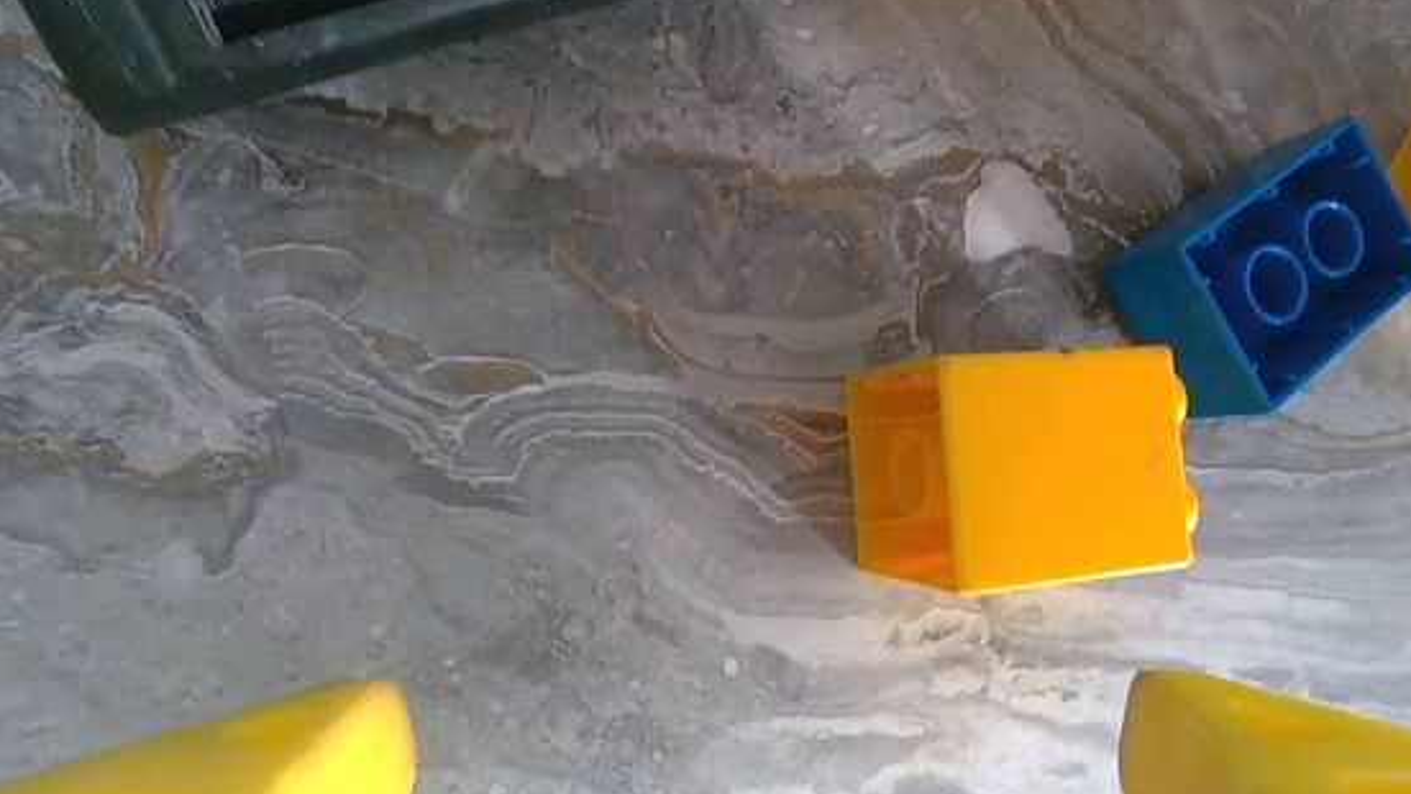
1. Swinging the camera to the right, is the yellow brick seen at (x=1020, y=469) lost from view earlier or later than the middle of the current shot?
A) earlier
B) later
B)
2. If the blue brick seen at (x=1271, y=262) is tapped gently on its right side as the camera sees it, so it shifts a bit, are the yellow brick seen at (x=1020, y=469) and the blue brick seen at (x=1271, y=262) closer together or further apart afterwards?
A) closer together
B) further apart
A)
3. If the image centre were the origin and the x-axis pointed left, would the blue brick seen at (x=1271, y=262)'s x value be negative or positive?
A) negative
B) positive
A)
